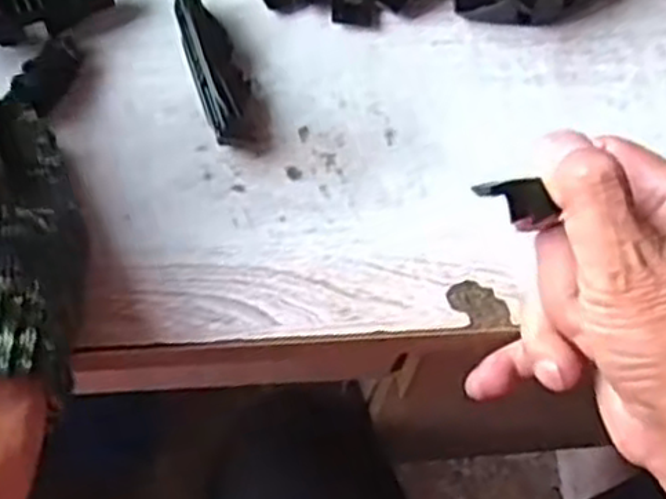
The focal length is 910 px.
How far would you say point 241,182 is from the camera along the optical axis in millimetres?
399

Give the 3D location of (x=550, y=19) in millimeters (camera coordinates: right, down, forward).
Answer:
(101, -105, 443)

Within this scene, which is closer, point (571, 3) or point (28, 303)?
point (28, 303)

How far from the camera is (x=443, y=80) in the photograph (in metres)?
0.428

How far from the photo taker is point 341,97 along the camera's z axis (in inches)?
16.60

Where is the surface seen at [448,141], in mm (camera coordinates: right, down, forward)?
(51, -47, 413)

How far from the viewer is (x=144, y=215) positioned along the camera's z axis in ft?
1.276

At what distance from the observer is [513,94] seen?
428 millimetres

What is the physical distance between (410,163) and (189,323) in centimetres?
12.1

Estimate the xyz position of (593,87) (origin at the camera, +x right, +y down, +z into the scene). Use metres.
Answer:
(0.119, -0.073, 0.435)

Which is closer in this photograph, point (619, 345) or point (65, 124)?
point (619, 345)

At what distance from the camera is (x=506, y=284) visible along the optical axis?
38.8 cm

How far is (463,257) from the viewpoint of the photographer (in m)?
0.392

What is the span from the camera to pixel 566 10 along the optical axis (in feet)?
1.453

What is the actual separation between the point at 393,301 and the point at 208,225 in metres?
0.085

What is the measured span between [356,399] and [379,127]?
11.22 inches

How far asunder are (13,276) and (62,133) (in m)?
0.108

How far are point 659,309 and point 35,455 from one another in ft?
0.713

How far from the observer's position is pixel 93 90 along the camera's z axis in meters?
0.413

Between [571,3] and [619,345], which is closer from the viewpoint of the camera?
[619,345]
